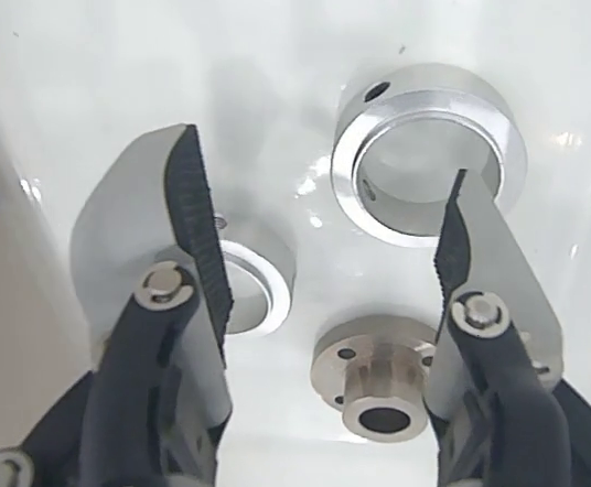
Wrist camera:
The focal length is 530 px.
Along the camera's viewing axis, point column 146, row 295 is 9.3 centimetres out.
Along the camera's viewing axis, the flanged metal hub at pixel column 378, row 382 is 18.2 centimetres out.
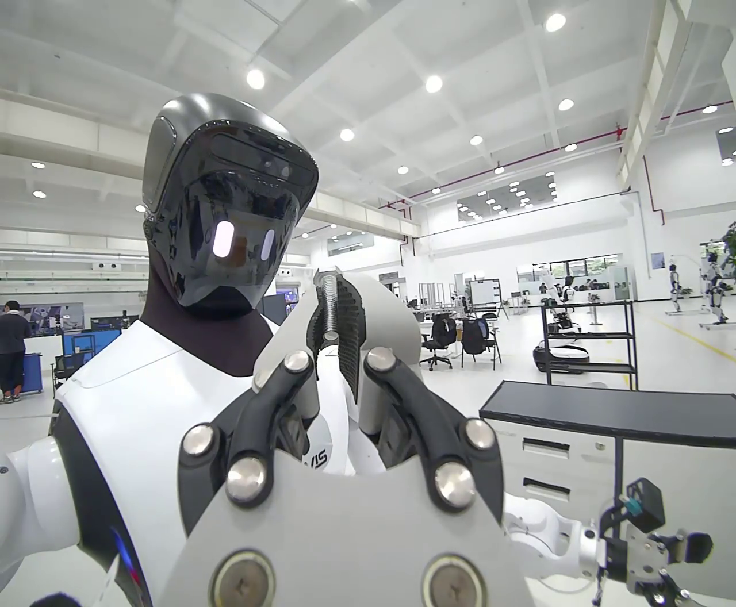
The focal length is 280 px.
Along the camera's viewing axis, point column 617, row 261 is 524.8 centimetres out.
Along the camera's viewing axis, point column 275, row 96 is 355.9 centimetres out.
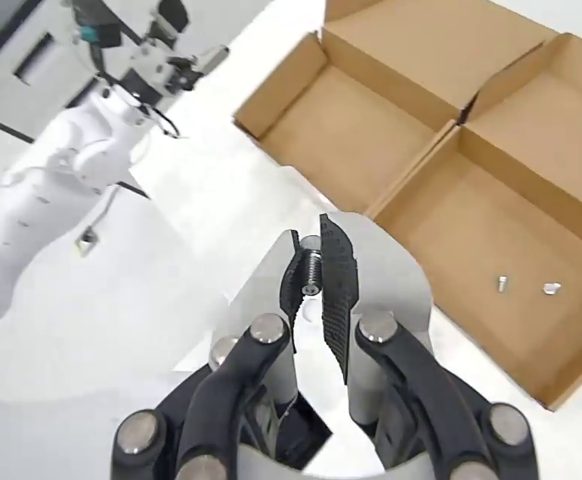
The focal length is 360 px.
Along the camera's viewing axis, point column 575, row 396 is 39.7 centimetres out.
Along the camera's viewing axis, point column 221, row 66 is 79.9 centimetres out.
